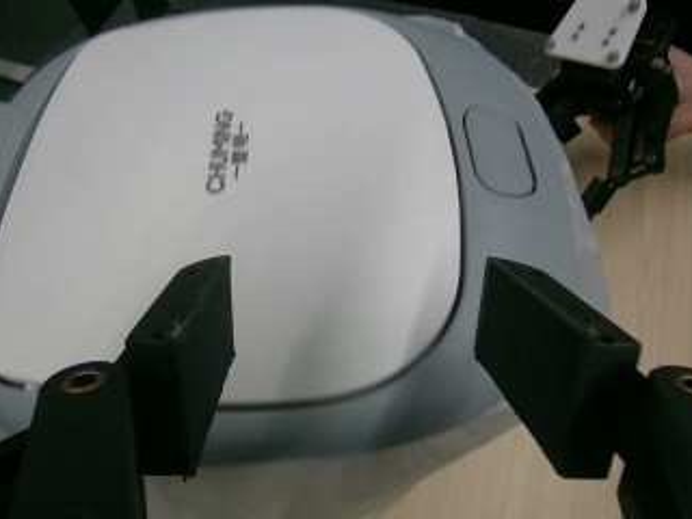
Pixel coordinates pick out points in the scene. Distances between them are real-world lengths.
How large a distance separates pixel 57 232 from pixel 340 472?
11.6 centimetres

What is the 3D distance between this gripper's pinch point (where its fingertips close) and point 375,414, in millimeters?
34

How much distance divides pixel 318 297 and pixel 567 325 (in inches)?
2.87

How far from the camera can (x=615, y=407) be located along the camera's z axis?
0.074 metres

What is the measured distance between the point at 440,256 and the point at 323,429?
0.195 feet

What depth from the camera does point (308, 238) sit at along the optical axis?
0.145 meters

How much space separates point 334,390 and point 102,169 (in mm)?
112

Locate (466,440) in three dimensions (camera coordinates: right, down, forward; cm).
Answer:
(3.3, 5.1, 13.4)

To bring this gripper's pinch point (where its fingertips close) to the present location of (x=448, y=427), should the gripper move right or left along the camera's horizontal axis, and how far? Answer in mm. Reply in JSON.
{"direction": "right", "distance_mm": 25}

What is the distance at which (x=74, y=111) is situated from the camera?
0.173 m

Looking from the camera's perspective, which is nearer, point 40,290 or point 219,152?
point 40,290

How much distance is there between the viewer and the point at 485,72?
187 millimetres

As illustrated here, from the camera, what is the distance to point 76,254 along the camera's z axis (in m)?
0.143

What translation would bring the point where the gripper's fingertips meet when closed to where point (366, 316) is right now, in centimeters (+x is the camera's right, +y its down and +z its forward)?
(0.3, 0.8, 1.8)

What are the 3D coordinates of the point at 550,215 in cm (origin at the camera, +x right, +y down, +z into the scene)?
(6.4, -1.4, 15.3)

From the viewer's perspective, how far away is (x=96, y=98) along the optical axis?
0.177 meters

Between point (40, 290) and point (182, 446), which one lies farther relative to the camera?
point (40, 290)

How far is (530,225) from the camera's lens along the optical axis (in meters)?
0.149

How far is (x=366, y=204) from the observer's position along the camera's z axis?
0.150 meters

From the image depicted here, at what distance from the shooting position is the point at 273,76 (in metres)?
0.182

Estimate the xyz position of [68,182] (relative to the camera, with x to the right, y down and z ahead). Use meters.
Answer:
(-0.097, -0.027, 0.157)

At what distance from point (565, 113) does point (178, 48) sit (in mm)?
304

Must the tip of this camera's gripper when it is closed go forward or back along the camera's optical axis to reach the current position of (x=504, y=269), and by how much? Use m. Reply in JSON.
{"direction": "back", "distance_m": 0.020}

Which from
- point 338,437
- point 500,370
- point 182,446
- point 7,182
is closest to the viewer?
point 182,446

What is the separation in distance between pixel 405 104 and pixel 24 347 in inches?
5.76

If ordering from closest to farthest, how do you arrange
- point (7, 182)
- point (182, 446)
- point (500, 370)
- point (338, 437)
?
point (182, 446), point (500, 370), point (338, 437), point (7, 182)

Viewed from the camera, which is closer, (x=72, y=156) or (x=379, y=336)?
(x=379, y=336)
